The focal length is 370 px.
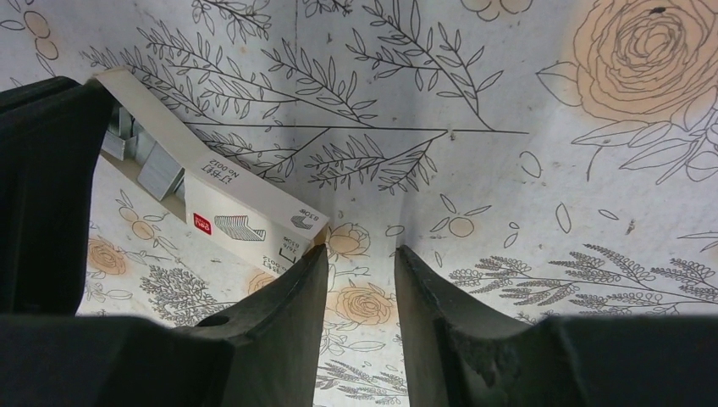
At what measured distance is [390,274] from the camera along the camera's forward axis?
16.0 centimetres

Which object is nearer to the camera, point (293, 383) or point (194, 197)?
point (293, 383)

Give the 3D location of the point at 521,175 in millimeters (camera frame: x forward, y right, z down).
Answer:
(122, 53, -11)

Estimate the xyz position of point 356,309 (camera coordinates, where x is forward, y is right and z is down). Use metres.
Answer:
(0.178, -0.003, 0.050)

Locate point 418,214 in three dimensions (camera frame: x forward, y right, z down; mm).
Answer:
(139, 21, 3)

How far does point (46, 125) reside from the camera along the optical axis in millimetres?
106

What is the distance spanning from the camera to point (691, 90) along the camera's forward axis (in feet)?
0.321

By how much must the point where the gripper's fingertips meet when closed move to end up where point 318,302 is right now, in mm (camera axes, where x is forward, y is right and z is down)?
(-26, -14, 13)

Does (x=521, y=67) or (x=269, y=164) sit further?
(x=269, y=164)

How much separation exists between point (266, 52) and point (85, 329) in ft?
0.343

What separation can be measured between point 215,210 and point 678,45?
14.9 cm

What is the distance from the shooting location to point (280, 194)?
138 mm

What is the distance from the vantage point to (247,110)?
0.428ft

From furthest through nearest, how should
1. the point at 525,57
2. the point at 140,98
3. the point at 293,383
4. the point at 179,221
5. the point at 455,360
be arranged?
the point at 179,221 > the point at 140,98 > the point at 525,57 > the point at 293,383 > the point at 455,360

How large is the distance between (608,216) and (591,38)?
0.059 meters

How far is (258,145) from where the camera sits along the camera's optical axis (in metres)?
0.138

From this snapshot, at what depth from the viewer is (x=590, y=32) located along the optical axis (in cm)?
9.6

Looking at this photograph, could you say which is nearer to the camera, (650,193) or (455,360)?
(455,360)

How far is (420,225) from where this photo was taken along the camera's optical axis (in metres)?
0.142

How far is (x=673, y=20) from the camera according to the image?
91 millimetres

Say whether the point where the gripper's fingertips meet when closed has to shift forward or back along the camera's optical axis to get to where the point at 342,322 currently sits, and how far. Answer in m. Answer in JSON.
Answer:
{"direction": "forward", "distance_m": 0.036}

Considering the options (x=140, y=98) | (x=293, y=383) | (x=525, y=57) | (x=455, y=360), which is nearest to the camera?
(x=455, y=360)

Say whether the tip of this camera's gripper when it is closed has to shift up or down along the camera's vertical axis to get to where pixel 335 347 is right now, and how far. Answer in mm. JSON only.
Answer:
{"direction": "down", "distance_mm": 57}

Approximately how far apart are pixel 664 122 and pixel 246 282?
0.177 m

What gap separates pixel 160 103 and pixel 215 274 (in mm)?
90

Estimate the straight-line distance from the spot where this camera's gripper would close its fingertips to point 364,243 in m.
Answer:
0.005

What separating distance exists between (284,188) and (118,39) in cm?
7.7
